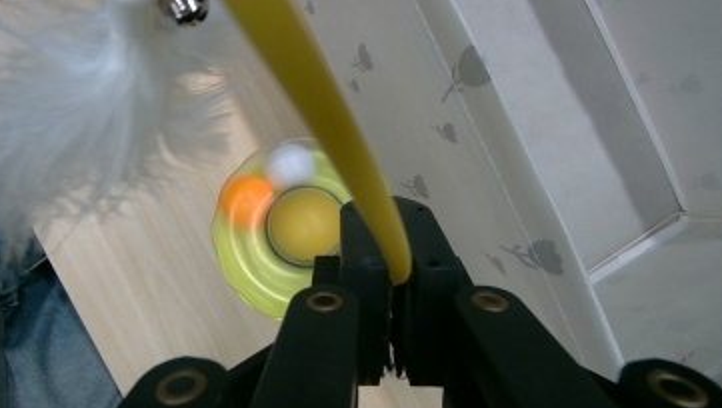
Operator: Under 0.53 m from the camera, the white feather located at (71, 97)? Write 1 for yes and 0 for no.
Robot: 1
Operator: Which is nearer to the camera, would you say: the track located at (251, 257) or pixel (33, 291)?
Robot: track located at (251, 257)
Operator: Estimate the camera's range to pixel (351, 81). Answer in metres. Number only.
Robot: 0.334
Operator: Which is nearer to us in this shot, pixel (101, 163) or the open box located at (563, 117)?
Robot: pixel (101, 163)
Operator: Give the depth of pixel (111, 381) relative to the camera. Answer in metres. Number only.
Robot: 0.347
Operator: Please report the distance between the lens and pixel (57, 57). Answer in metres. Number only.
Robot: 0.331
